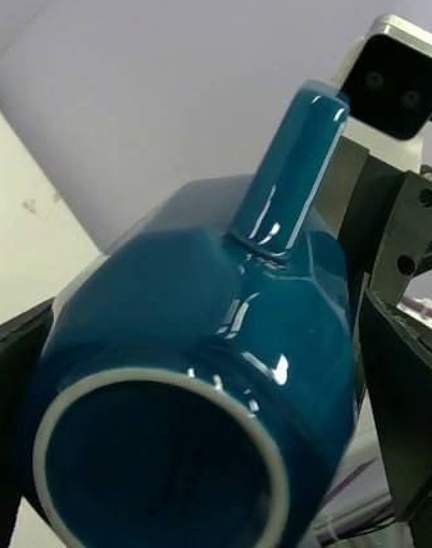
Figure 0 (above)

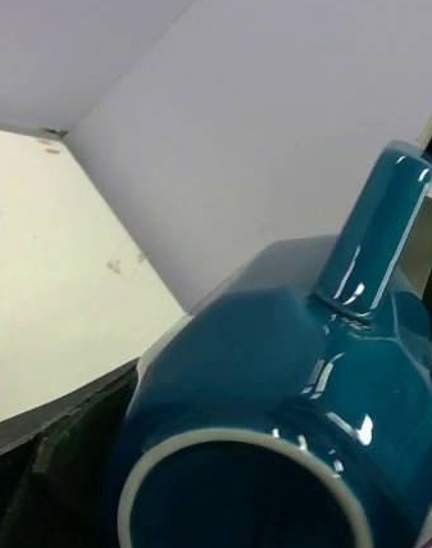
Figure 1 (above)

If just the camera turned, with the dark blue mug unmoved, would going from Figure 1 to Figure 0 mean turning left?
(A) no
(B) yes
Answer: (A)
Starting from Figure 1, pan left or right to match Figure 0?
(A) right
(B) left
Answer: (A)
